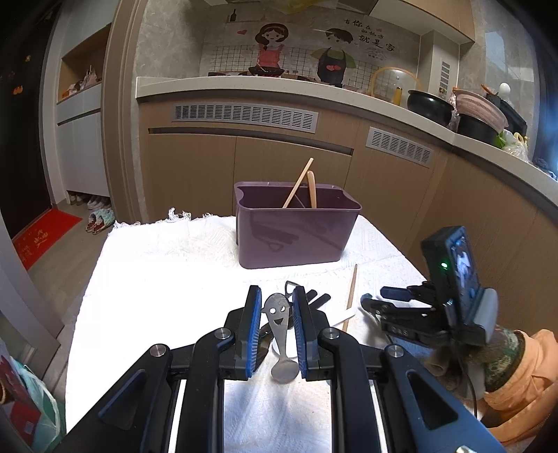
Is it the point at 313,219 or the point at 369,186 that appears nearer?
the point at 313,219

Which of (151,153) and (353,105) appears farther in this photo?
(151,153)

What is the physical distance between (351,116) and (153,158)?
861 mm

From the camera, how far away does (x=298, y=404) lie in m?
0.168

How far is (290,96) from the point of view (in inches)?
25.06

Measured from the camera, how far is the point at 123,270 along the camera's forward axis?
27.1 cm

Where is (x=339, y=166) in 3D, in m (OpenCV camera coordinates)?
(0.233, -0.264, 0.754)

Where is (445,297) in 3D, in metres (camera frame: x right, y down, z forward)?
(0.153, 0.055, 0.146)

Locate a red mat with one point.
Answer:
(45, 235)

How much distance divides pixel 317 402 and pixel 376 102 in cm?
80.6

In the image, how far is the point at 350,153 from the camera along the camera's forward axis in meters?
0.723

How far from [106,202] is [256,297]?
69.68 inches

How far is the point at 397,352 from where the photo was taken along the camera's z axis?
2.42 inches

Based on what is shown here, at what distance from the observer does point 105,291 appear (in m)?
0.231

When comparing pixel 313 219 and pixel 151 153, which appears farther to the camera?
pixel 151 153

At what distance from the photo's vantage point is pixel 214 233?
382 mm

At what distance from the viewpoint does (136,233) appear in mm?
345

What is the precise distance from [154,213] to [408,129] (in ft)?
4.093
